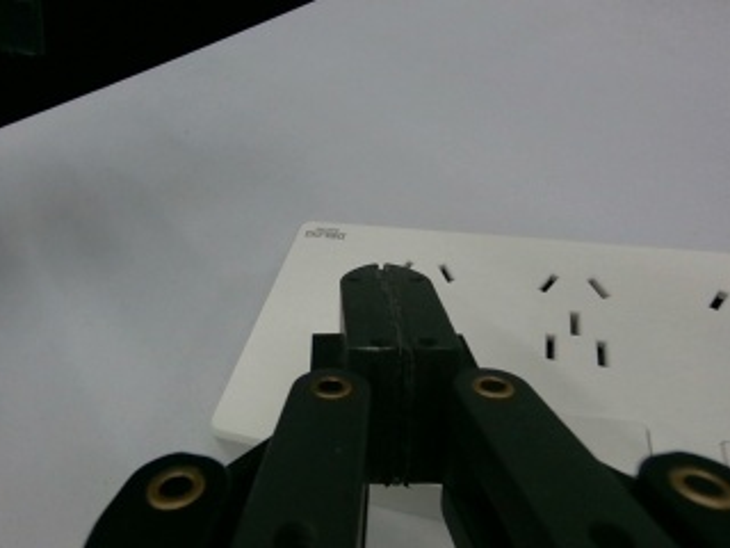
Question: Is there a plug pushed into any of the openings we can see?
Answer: No, none of the visible openings has a plug in it.

Question: What's the 3D distance the power strip at (564,332) to the point at (69,473)? Answer in centimeters. Use a full sentence.
Answer: As the crow flies, the power strip at (564,332) to the point at (69,473) is 15.4 centimeters.

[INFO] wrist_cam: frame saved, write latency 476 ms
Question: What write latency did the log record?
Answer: 476 ms

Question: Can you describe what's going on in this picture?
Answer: A black gripper with its jaws closed reaches over a white power strip with several socket slots. The strip lies on a plain pale surface, and the top left corner of the view is dark.

Question: Please tell me the depth of the power strip at (564,332) as seen from the camera. Answer in centimeters. Use a full sentence.
Answer: The distance between the lens and the power strip at (564,332) is 13.9 centimeters.

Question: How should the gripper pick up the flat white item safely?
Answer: Unplug it from any supply first, then grip it by its outer edges and keep the jaws away from the slots.

